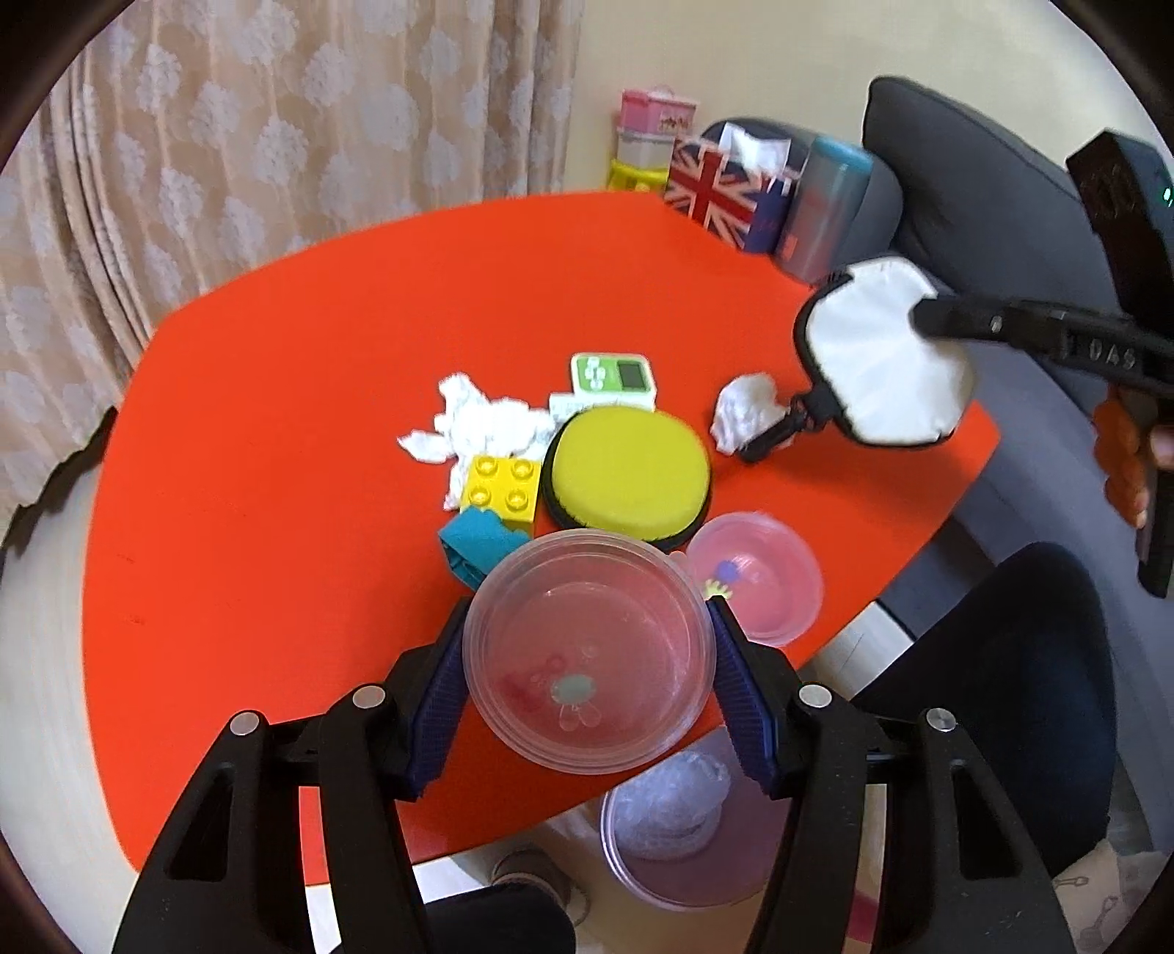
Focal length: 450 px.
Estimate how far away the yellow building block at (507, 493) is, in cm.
19.1
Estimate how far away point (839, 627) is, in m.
0.19
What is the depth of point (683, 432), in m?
0.21
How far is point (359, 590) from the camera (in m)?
0.17
